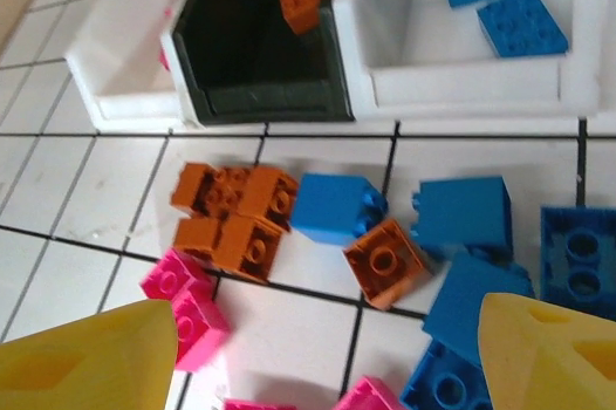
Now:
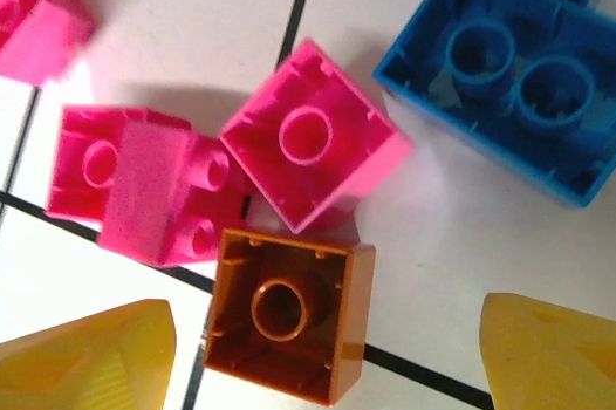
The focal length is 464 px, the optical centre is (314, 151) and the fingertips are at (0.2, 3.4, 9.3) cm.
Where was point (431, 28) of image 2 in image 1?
[425, 375]
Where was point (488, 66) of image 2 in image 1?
[455, 398]
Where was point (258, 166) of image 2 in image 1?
out of view
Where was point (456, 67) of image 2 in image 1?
[440, 400]
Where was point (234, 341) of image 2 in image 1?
out of view
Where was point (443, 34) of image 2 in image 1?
[431, 376]
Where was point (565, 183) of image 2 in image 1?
out of view
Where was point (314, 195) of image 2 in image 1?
out of view
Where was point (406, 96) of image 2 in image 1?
out of view
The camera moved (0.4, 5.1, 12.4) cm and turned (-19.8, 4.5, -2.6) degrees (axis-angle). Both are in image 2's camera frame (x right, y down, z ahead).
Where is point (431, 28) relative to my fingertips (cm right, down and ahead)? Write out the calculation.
In image 1: (425, 375)
Lens distortion: small
With the camera's turn undone = (425, 375) rotated by (19.8, -4.5, 2.6) degrees = (372, 201)
Shift in y = 201 − 28 = 173 px
Pixels from centre = 201 − 151 = 50 px
Depth = (focal length × move down − pixels from centre × move ahead) ÷ shift = (464 × 5.1 − 50 × 12.4) ÷ 173 = (2366.4 − 620) ÷ 173 = 1746.4 ÷ 173 = 10.1 cm
Right of the camera = (x − centre x) × depth ÷ focal length = (431 − 314) × 10.1 ÷ 464 = 2.5 cm
Down from the camera = (y − centre y) × depth ÷ focal length = (28 − 151) × 10.1 ÷ 464 = -2.7 cm
From the fingertips = (right, down, depth) − fingertips = (2.5, -2.7, 10.1) − (0.2, 3.4, 9.3) = (2.3, -6.1, 0.8) cm
Between the fingers? no
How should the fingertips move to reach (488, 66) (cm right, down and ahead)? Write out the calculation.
In image 1: (455, 398)
Lens distortion: small
With the camera's turn undone = (455, 398) rotated by (19.8, -4.5, 2.6) degrees = (396, 220)
Shift in y = 220 − 66 = 154 px
Pixels from centre = 220 − 151 = 69 px
Depth = (focal length × move down − pixels from centre × move ahead) ÷ shift = (464 × 5.1 − 69 × 12.4) ÷ 154 = (2366.4 − 855.6) ÷ 154 = 1510.8 ÷ 154 = 9.8 cm
Right of the camera = (x − centre x) × depth ÷ focal length = (488 − 314) × 9.8 ÷ 464 = 3.7 cm
Down from the camera = (y − centre y) × depth ÷ focal length = (66 − 151) × 9.8 ÷ 464 = -1.8 cm
From the fingertips = (right, down, depth) − fingertips = (3.7, -1.8, 9.8) − (0.2, 3.4, 9.3) = (3.5, -5.2, 0.5) cm
Between the fingers? no
